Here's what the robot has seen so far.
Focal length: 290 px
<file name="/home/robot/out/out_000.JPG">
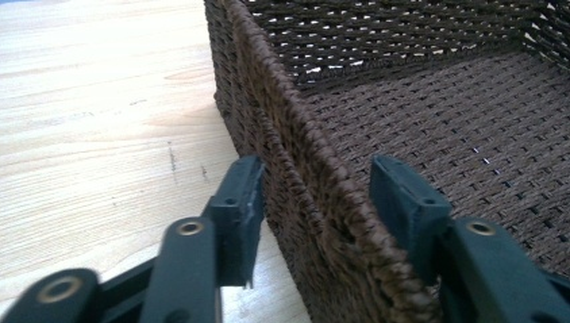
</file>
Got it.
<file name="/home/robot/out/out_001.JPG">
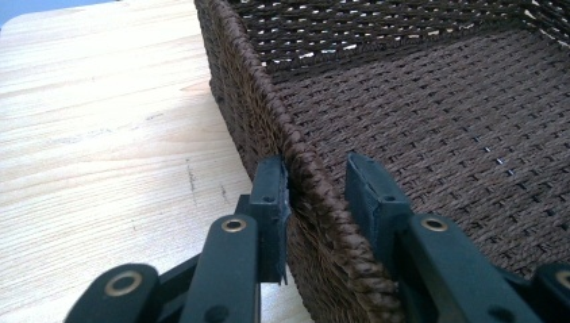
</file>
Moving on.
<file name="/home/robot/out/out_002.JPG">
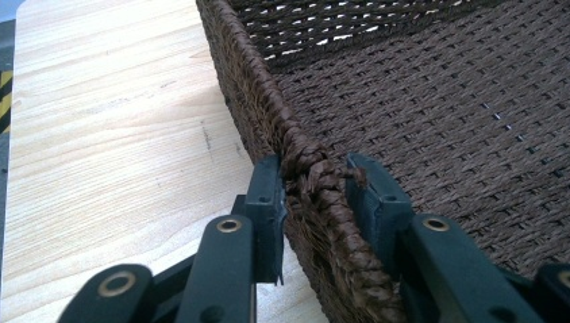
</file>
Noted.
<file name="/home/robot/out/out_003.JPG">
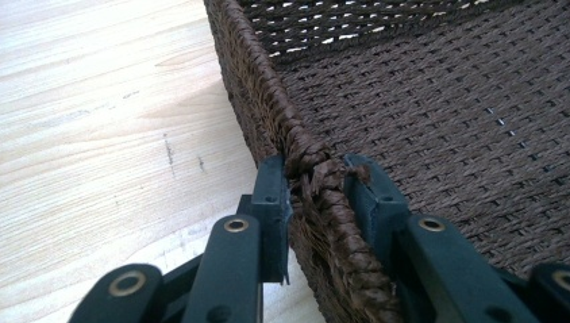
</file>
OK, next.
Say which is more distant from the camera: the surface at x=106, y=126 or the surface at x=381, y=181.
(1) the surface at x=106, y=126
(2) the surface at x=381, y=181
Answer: 1
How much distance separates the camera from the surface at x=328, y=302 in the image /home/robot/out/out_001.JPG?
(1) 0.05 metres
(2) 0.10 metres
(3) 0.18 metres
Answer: 2
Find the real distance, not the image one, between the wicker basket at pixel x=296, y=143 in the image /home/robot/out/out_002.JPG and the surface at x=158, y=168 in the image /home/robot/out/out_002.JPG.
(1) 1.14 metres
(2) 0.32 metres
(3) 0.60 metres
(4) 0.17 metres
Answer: 4
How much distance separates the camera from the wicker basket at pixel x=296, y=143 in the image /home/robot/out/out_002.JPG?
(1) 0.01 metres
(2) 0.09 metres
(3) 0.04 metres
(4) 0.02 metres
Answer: 2
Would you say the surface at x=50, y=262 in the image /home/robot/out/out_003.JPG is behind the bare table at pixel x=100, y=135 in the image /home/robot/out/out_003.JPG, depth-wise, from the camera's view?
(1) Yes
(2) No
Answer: 2
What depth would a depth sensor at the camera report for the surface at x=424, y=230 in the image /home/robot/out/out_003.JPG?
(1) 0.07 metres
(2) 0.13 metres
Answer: 1
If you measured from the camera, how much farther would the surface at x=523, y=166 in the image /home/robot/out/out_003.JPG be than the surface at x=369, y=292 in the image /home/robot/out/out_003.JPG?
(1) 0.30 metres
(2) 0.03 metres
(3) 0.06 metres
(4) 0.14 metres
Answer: 4
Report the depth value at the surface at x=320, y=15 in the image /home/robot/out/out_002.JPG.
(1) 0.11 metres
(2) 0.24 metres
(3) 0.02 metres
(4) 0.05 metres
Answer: 2
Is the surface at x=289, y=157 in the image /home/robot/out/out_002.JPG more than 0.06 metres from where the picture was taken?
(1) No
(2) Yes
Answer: 2
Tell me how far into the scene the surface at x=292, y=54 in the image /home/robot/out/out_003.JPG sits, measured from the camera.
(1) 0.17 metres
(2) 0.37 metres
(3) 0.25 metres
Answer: 3
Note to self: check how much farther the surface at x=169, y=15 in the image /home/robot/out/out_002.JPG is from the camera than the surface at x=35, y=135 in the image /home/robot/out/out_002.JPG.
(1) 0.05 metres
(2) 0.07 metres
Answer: 2
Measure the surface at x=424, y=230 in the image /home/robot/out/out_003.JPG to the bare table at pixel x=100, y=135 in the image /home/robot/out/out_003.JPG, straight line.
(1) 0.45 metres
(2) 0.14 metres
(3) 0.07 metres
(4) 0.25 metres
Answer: 4
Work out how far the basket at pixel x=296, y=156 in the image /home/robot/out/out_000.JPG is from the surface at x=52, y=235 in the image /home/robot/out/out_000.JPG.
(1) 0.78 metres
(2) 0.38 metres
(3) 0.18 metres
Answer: 3
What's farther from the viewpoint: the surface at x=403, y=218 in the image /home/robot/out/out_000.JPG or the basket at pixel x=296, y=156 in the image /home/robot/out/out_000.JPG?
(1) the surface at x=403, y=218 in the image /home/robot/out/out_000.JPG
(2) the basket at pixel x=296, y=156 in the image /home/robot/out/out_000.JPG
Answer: 2
